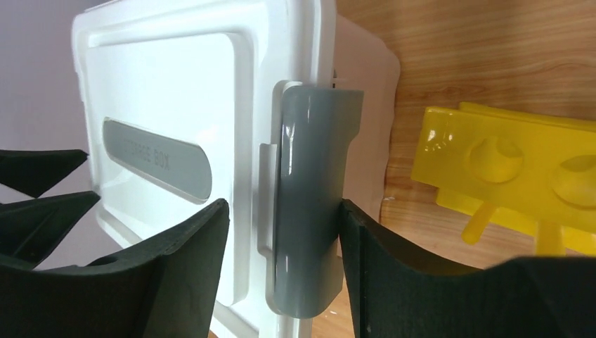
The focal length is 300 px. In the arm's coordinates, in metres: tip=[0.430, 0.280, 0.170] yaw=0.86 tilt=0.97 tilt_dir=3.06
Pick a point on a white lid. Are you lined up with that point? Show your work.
White lid: pixel (187, 63)
Spot straight below the gripper: (283, 207)
Error right in the image ≈ -0.059 m
Error up in the image ≈ 0.073 m
Image right, in the arm's axes = (cos(yaw), sin(yaw)) = (cos(0.86), sin(0.86)) = (0.652, 0.758)
Image up, in the arm's axes = (-sin(yaw), cos(yaw)) = (-0.758, 0.652)
Move = error right × image right + error up × image up = -0.059 × (0.652, 0.758) + 0.073 × (-0.758, 0.652) = (-0.094, 0.003) m
New position = tip + move = (0.430, 0.280) + (-0.094, 0.003) = (0.336, 0.283) m
Length of the move = √((-0.094)² + 0.003²) = 0.094 m
Lined up (within 0.02 m)? 0.094 ≥ 0.02, so no
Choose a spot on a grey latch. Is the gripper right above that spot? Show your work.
Grey latch: pixel (321, 110)
Spot straight below the gripper: (283, 207)
Error right in the image ≈ 0.024 m
Error up in the image ≈ 0.046 m
Image right, in the arm's axes = (cos(yaw), sin(yaw)) = (cos(0.86), sin(0.86)) = (0.652, 0.758)
Image up, in the arm's axes = (-sin(yaw), cos(yaw)) = (-0.758, 0.652)
Move = error right × image right + error up × image up = 0.024 × (0.652, 0.758) + 0.046 × (-0.758, 0.652) = (-0.019, 0.048) m
New position = tip + move = (0.430, 0.280) + (-0.019, 0.048) = (0.411, 0.328) m
Length of the move = √((-0.019)² + 0.048²) = 0.052 m
Lined up (within 0.02 m)? 0.052 ≥ 0.02, so no
